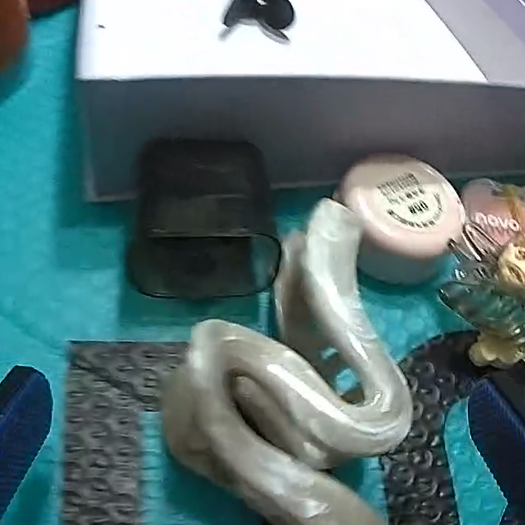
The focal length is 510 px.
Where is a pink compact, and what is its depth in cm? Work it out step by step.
Location: (411, 214)
Edge pixels: (385, 154), (424, 281)
Size in pixels = √((424 − 385)² + (281 − 154)²) = 133 px
Physical size ≈ 5.0 cm
Depth = focal length × physical size ÷ size in pixels = 510 × 5.0 ÷ 133 = 19.2 cm
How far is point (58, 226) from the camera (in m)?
0.177
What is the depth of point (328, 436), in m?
0.115
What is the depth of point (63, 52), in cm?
23.7
